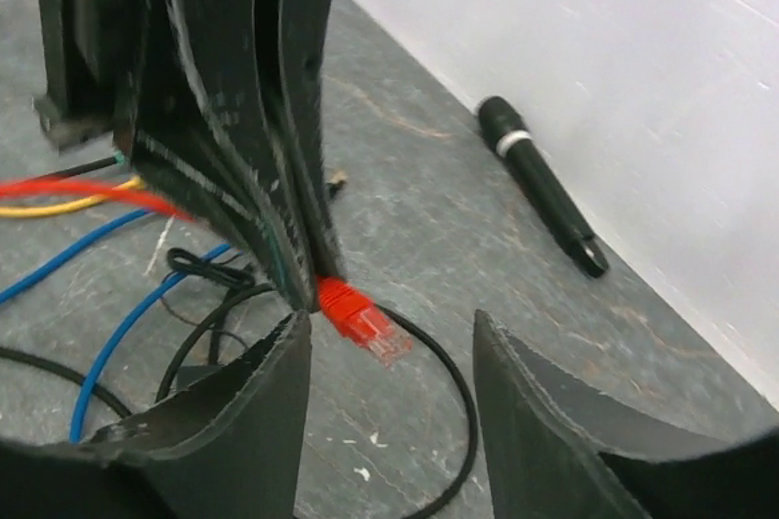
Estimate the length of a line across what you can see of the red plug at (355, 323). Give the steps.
Real size ≈ 1.4 cm
Opposite edges: (344, 335), (374, 303)
Size in the image = √((374 − 344)² + (335 − 303)²) = 44 px
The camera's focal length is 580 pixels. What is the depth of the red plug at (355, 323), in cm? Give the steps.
Depth = focal length × real size / size in the image = 580 × 1.4 / 44 = 18.5 cm
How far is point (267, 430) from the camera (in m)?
0.096
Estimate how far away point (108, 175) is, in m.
0.469
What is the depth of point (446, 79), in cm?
71.2
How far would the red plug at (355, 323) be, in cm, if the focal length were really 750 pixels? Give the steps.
Depth = focal length × real size / size in the image = 750 × 1.4 / 44 = 23.9 cm
